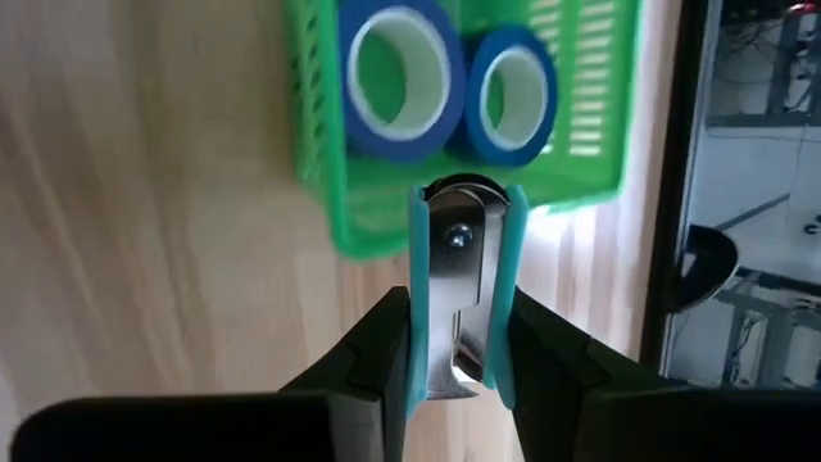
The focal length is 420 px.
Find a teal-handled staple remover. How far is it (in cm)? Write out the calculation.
Pixel: (468, 212)
Edge pixels: (411, 295), (512, 297)
Apparent size = sqrt((512 - 411)**2 + (297 - 295)**2) = 101 px
Actual size ~ 2.2 cm
Distance from the camera = focal length * actual size / apparent size = 420 * 2.2 / 101 = 9.1 cm
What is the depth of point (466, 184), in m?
0.082
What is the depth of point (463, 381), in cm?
10.3
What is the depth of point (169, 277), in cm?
14.3
